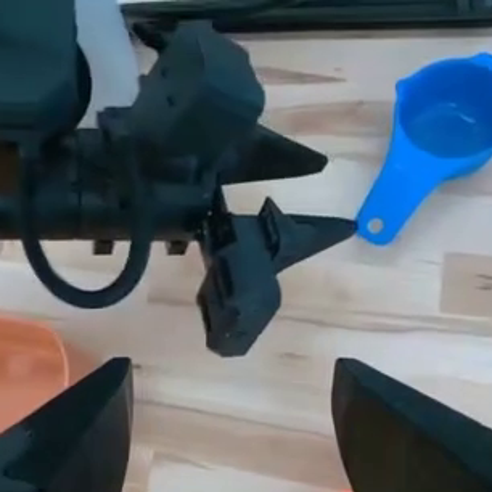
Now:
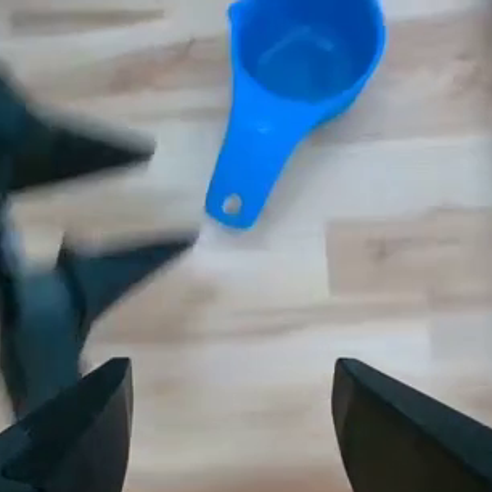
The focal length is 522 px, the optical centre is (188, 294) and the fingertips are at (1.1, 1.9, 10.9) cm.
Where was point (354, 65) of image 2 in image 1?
[491, 134]
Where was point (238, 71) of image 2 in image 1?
[397, 127]
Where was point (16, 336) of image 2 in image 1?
[229, 254]
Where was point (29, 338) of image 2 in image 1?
[239, 257]
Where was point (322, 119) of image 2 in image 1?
[457, 173]
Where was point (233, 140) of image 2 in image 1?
[385, 177]
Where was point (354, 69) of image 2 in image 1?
[490, 138]
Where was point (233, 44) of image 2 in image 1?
[396, 107]
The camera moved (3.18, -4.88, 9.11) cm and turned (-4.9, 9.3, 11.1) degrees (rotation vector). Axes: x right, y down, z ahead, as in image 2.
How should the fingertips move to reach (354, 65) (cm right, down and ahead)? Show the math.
Same point in image 1: (491, 134)
Lens distortion: small, but the point shifts too little to triangulate reliably
Estimated depth ≈ 27.0 cm
Right of the camera ≈ 8.7 cm
Down from the camera ≈ -12.0 cm
From the fingertips = (right, down, depth) - fingertips = (8.7, -12.0, 27.0) - (1.1, 1.9, 10.9) = (7.6, -13.9, 16.1) cm
Between the fingers? no
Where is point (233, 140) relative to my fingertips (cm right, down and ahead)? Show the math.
Same point in image 1: (385, 177)
Lens distortion: small
Without the rotation = (385, 177) rotated by (4.9, -9.3, -11.1) degrees = (268, 108)
Disparity in x = 268 - 233 = 35 px
Pixels from centre = 268 - 188 = 80 px
Depth = (focal length · move right - pixels from centre · move ahead) / disparity = (522 · 3.18 - 80 · 9.11) / 35 = (1659.96 - 728.8) / 35 = 931.16 / 35 = 26.6 cm
Right of the camera = (x - centre x) · depth / focal length = (233 - 188) · 26.6 / 522 = 2.3 cm
Down from the camera = (y - centre y) · depth / focal length = (140 - 294) · 26.6 / 522 = -7.8 cm
From the fingertips = (right, down, depth) - fingertips = (2.3, -7.8, 26.6) - (1.1, 1.9, 10.9) = (1.2, -9.7, 15.7) cm
Between the fingers? no
